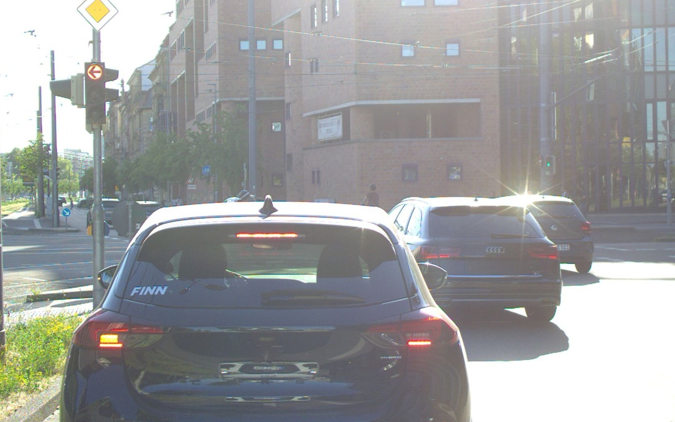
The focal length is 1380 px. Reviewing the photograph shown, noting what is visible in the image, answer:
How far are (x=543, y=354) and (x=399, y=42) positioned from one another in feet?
205

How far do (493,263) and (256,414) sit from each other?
955 centimetres

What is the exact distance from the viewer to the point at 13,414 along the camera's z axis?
345 inches

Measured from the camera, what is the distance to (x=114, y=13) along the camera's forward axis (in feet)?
59.5

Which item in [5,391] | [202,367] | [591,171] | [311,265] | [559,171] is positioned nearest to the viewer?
[202,367]

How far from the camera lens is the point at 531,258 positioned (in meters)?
14.5

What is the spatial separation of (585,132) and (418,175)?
920cm

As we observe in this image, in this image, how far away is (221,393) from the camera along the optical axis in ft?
17.7

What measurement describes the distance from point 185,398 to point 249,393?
268 millimetres

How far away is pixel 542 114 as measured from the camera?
74.1 meters

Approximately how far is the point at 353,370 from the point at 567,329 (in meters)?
10.5

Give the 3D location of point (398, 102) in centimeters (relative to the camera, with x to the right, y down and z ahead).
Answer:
(336, -590, 7589)

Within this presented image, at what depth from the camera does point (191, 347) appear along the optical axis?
17.6ft

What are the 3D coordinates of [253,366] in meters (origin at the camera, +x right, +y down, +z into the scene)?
(-0.32, 0.60, 5.32)

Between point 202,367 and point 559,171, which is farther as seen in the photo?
point 559,171

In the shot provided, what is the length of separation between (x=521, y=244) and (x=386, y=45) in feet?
199

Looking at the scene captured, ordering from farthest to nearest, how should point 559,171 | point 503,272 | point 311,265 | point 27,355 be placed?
point 559,171 > point 503,272 > point 27,355 > point 311,265

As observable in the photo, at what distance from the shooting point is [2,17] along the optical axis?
11.0m

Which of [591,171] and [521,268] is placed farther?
[591,171]

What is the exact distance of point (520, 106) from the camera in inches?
2935

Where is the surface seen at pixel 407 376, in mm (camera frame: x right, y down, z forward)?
(270, 637, 5364)

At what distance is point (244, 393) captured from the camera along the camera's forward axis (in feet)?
17.4
